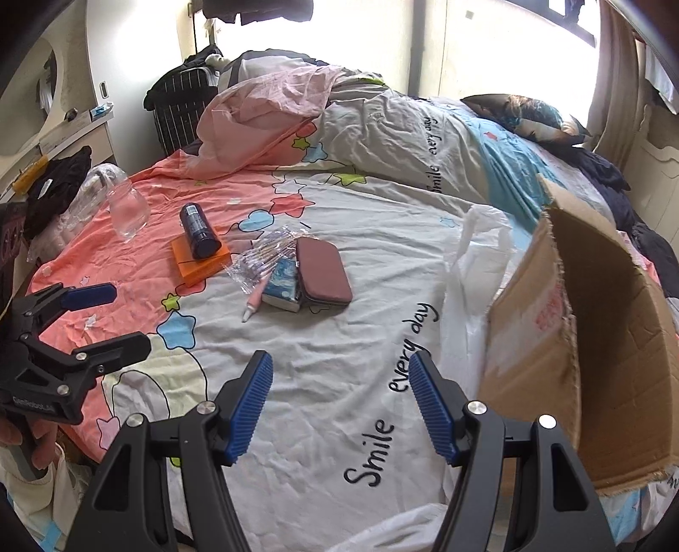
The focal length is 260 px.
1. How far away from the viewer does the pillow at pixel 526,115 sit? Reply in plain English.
Maybe 0.475 metres.
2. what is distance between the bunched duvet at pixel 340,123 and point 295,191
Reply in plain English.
Roughly 0.194 metres in a straight line.
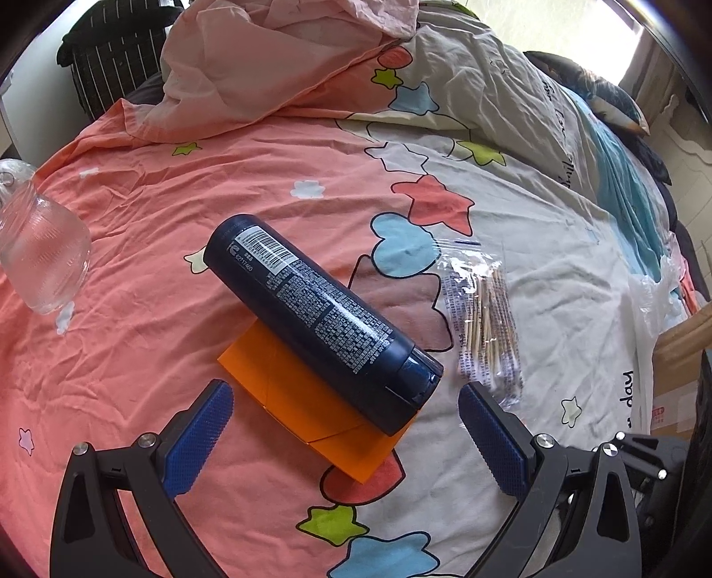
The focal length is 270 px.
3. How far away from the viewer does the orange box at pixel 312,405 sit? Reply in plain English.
Maybe 0.127 metres.
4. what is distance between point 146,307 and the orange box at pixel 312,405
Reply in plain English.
Roughly 0.135 metres in a straight line.
